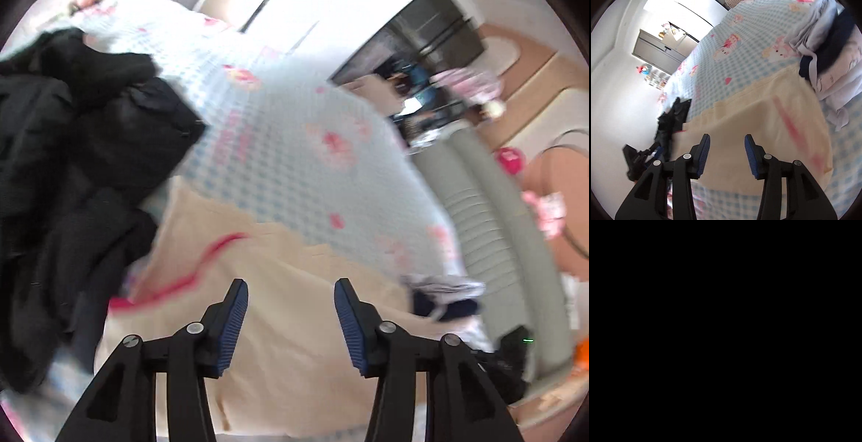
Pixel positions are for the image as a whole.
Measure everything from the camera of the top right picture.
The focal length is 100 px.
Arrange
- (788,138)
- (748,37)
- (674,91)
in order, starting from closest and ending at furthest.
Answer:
(788,138)
(748,37)
(674,91)

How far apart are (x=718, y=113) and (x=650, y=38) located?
279.6cm

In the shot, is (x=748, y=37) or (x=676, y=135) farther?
(x=676, y=135)

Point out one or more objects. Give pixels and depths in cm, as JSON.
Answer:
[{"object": "bed sheet", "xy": [735, 67], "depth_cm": 40.5}]

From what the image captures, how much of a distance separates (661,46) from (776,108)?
2846 mm

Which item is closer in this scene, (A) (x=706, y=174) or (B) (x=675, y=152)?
(A) (x=706, y=174)

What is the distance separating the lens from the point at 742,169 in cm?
22.1

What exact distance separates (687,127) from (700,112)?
0.109 meters

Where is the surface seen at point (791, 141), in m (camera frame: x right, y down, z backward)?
(0.137, 0.065, -0.176)

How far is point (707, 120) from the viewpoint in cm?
40.4

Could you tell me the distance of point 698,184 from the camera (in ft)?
0.994

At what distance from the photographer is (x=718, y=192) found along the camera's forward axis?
0.760 ft

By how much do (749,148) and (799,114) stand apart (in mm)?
162

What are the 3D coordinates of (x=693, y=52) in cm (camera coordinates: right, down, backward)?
(-31.0, -56.9, -85.9)

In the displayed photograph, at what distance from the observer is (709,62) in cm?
59.9

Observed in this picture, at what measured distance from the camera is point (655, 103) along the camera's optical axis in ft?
6.912

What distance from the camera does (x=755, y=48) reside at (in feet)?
1.187

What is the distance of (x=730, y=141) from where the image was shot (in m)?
0.282
